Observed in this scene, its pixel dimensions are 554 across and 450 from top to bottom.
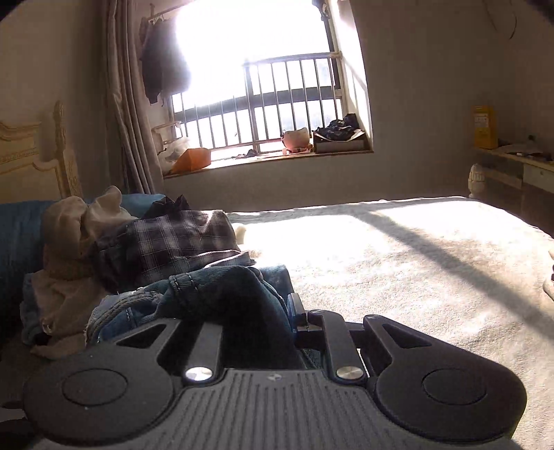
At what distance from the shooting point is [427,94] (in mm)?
1229

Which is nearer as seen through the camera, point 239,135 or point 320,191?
point 320,191

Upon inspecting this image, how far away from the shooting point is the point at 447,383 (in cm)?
4.6

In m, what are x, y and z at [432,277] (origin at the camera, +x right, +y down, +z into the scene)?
(0.299, 0.074, 0.429)

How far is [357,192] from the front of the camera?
1.559 metres

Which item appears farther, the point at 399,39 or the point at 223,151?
the point at 223,151

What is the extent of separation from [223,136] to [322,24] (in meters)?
1.449

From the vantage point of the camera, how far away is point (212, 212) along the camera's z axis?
0.625 m

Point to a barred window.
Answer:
[270, 104]

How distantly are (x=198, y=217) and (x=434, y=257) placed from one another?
1.811ft

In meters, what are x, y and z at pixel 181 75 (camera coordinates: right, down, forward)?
(-0.771, -1.337, 1.704)

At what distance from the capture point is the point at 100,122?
4.554ft

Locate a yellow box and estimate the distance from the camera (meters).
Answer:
(485, 126), 1.079 meters

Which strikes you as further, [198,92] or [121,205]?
[198,92]

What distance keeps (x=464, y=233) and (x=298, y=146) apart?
152.2 centimetres

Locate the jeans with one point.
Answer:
[225,287]

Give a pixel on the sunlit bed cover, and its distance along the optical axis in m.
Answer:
(398,260), 0.512 m

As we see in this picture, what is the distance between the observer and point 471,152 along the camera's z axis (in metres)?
1.280

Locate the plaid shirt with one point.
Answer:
(173,242)

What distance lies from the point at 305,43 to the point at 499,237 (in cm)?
222.6

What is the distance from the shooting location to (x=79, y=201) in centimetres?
53.4

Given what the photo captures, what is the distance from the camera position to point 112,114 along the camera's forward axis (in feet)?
4.326
